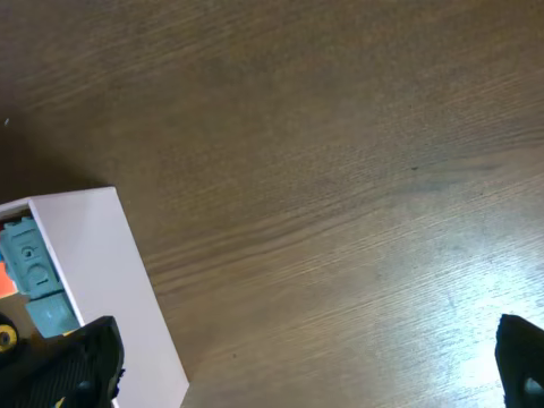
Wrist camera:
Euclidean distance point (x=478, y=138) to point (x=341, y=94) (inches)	4.9
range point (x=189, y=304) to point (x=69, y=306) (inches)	3.8
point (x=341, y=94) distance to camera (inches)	11.9
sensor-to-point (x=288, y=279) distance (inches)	12.5
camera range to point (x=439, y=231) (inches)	12.2
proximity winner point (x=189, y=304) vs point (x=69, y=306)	point (x=69, y=306)
